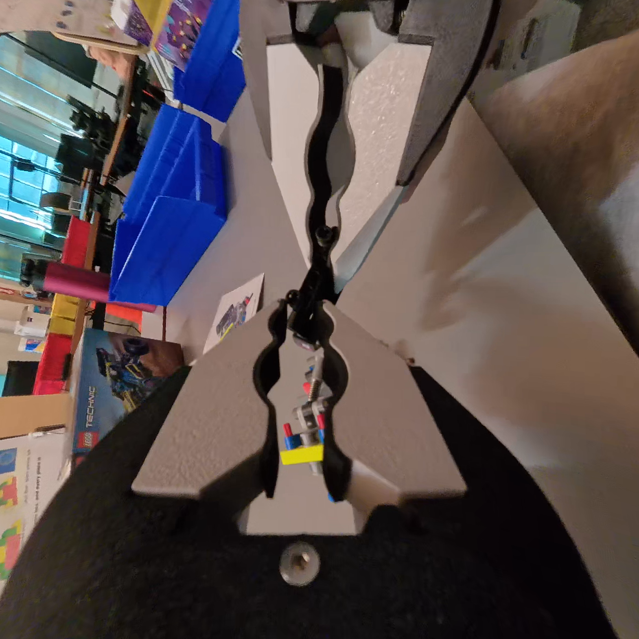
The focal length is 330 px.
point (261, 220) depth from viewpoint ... 42.2 cm
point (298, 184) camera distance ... 15.1 cm
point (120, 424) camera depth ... 7.4 cm
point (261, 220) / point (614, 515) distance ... 40.2 cm
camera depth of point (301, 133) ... 14.0 cm
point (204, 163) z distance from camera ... 50.5 cm
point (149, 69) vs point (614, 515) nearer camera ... point (614, 515)
